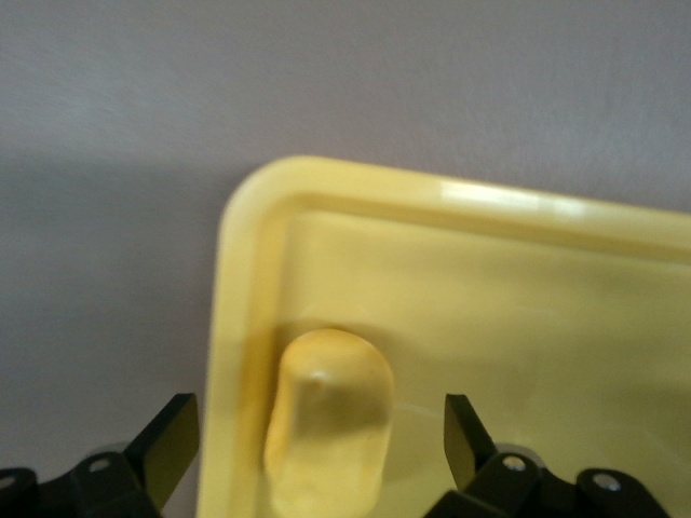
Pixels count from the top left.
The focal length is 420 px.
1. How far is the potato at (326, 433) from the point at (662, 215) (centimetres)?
About 18.2 centimetres.
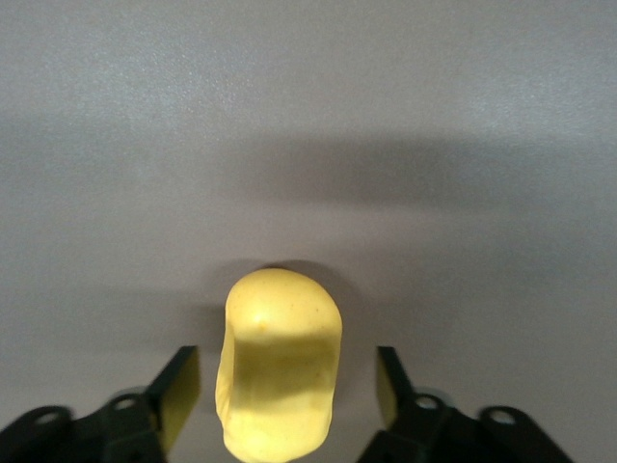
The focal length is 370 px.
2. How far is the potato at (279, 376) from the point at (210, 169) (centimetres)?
About 9.4 centimetres.
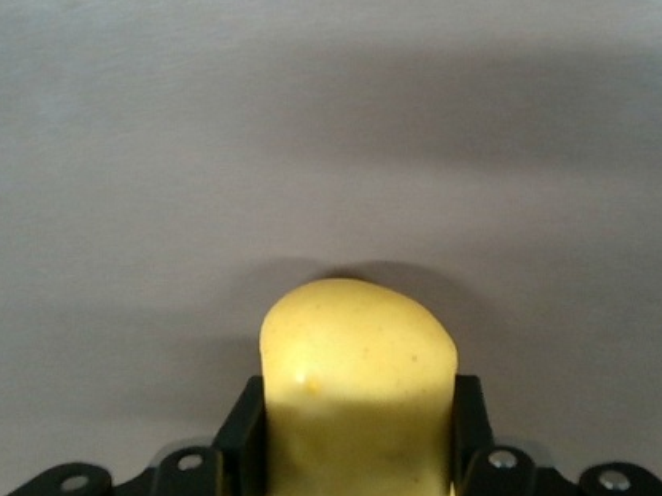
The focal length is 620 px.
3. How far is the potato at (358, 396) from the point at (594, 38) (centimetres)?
About 10.1 centimetres.
